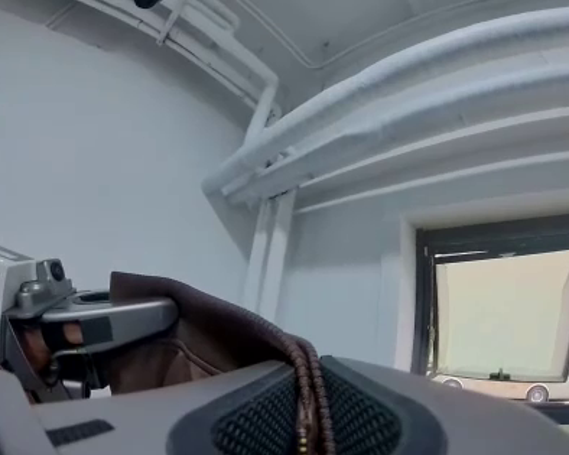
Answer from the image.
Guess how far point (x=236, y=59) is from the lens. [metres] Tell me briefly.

In camera coordinates, point (x=236, y=59) has a depth of 1.405 m.

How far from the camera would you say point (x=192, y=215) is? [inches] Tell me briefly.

Point (x=192, y=215) sits 56.2 in from the camera.

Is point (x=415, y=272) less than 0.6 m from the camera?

nope

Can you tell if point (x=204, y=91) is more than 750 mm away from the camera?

yep

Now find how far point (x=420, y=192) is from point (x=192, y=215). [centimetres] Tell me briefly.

Measured in 3D, the distance from point (x=192, y=215) to point (x=420, y=192) is 134.6 cm.

